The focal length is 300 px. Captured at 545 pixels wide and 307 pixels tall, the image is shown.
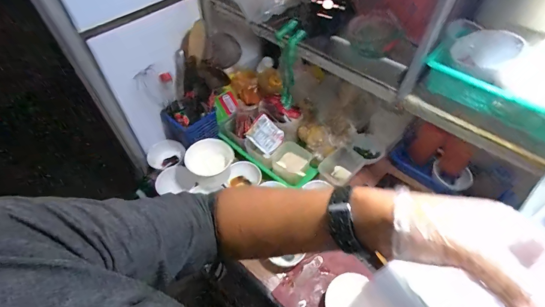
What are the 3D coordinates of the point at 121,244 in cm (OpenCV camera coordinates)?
(-13.5, 8.2, 26.6)

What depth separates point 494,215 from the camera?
0.747 ft

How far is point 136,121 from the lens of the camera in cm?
79.7

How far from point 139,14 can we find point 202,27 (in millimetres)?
126

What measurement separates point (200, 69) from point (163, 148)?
0.888ft

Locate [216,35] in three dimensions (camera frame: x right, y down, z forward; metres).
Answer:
(-0.129, -0.271, 0.689)

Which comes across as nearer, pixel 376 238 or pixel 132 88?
pixel 376 238

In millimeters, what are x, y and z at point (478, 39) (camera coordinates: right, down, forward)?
(323, -178, 460)

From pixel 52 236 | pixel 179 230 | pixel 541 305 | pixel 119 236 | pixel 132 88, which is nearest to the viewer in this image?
pixel 541 305

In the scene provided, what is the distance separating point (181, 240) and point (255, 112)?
1.806ft

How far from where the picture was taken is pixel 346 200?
273 millimetres

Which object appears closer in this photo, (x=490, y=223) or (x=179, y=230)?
(x=490, y=223)

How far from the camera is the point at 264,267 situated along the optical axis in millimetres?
640

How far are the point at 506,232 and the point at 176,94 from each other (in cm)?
72.3

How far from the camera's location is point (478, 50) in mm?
457

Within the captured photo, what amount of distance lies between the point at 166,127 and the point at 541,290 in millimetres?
802

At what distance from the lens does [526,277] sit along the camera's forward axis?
0.637 feet

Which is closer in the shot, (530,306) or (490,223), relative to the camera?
(530,306)

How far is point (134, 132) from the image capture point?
0.808 m

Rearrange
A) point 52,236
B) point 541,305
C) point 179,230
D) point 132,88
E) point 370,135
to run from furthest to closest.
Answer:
1. point 370,135
2. point 132,88
3. point 179,230
4. point 52,236
5. point 541,305

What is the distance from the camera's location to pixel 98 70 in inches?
26.03

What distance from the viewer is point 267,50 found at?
864 millimetres

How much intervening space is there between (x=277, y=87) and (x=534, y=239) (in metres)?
0.694
